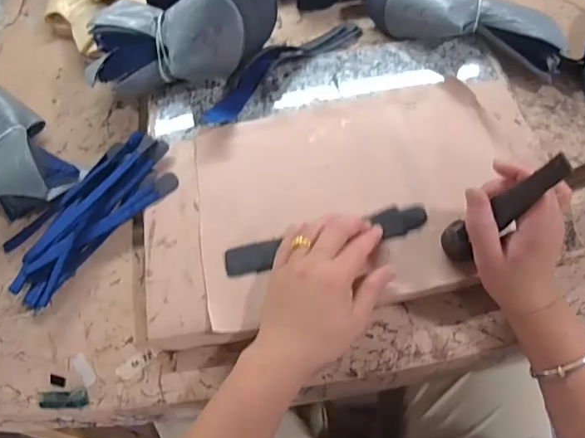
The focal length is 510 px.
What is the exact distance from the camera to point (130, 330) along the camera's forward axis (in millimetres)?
450

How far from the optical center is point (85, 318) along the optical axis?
1.510ft

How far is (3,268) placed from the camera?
500 mm

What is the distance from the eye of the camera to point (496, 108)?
19.14 inches

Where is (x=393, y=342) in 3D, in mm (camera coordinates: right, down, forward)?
(84, 104, 415)

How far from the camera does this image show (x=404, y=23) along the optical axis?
0.553m

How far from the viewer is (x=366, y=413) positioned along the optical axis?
812mm

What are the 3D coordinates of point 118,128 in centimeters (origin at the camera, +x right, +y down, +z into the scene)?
(-20.6, -10.6, 57.5)

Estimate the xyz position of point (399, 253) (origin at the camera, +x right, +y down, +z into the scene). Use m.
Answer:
(0.092, 0.030, 0.432)

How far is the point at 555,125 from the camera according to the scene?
0.499 metres

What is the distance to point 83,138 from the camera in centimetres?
57.8

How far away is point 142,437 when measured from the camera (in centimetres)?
71.4
